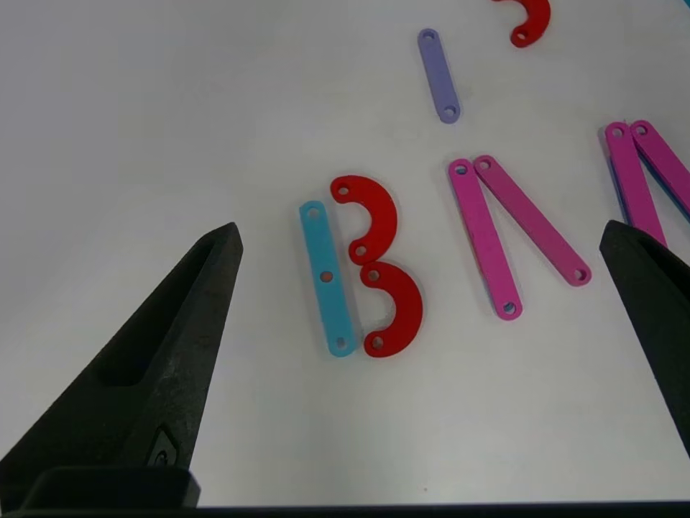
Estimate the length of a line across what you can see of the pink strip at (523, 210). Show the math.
Real size ~ 12.9 cm
Edge pixels: (478, 158), (585, 283)
Size in the image = sqrt((585 - 478)**2 + (283 - 158)**2) = 165 px
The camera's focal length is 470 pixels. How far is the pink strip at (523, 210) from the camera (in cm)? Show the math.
Depth = focal length * real size / size in the image = 470 * 12.9 / 165 = 36.7 cm
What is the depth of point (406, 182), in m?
0.372
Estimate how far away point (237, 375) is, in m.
0.341
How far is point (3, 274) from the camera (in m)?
0.356
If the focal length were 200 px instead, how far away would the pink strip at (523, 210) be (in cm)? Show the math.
Depth = focal length * real size / size in the image = 200 * 12.9 / 165 = 15.6 cm
